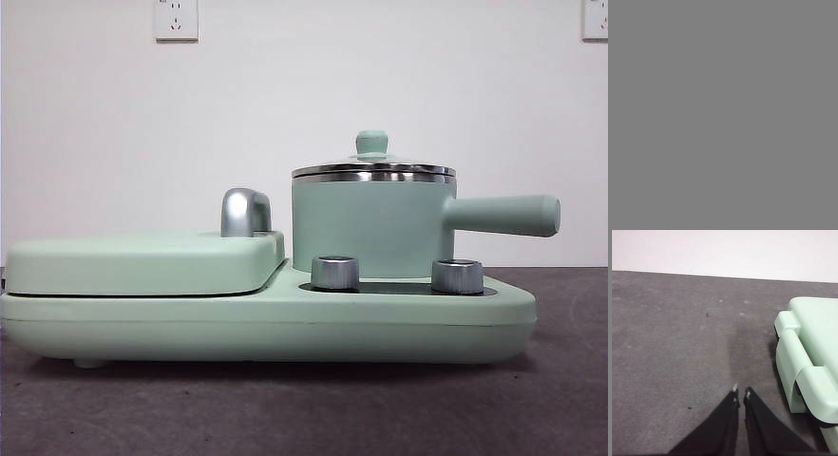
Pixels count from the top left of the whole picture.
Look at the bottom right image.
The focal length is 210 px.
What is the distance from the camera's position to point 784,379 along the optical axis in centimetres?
26.6

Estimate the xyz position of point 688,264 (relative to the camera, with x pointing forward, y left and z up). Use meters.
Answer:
(0.671, 0.113, 0.241)

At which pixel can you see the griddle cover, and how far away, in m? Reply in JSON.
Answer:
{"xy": [837, 357], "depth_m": 0.203}

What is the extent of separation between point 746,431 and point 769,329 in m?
0.234

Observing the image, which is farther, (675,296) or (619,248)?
(619,248)

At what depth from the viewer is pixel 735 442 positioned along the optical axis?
108mm

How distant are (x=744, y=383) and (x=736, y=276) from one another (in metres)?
0.485

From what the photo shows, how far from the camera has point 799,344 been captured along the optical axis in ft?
0.808

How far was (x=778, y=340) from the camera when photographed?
0.297m

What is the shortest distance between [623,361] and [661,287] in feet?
1.039

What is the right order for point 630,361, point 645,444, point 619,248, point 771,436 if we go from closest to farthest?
point 771,436 → point 645,444 → point 630,361 → point 619,248

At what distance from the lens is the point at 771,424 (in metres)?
0.079

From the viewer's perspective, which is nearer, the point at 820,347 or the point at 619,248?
the point at 820,347

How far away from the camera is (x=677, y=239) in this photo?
2.064 feet

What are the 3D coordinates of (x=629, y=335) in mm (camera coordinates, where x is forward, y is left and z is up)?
(381, 162, 13)

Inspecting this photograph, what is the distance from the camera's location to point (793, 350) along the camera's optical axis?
0.241 metres

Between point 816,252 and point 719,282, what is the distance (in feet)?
1.043

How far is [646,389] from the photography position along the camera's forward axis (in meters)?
0.278
